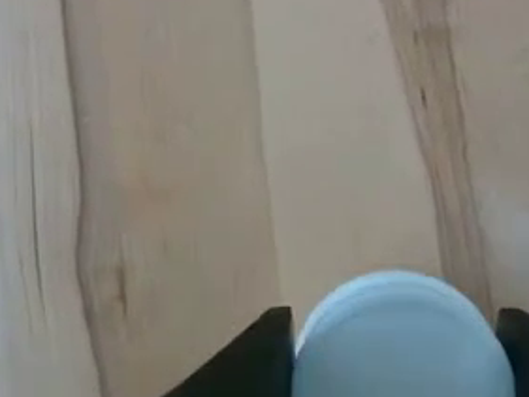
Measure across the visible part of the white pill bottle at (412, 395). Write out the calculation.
Actual size ~ 3.1 cm
Edge pixels: (292, 395), (514, 395)
Size in the image = 514 - 292 = 222 px
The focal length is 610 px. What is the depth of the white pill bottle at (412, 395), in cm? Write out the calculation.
Distance from the camera = focal length * actual size / size in the image = 610 * 3.1 / 222 = 8.5 cm
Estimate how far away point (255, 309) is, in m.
0.164
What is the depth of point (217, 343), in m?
0.165
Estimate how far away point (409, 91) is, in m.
0.163
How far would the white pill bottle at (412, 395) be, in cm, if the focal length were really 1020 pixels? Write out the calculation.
Distance from the camera = focal length * actual size / size in the image = 1020 * 3.1 / 222 = 14.2 cm
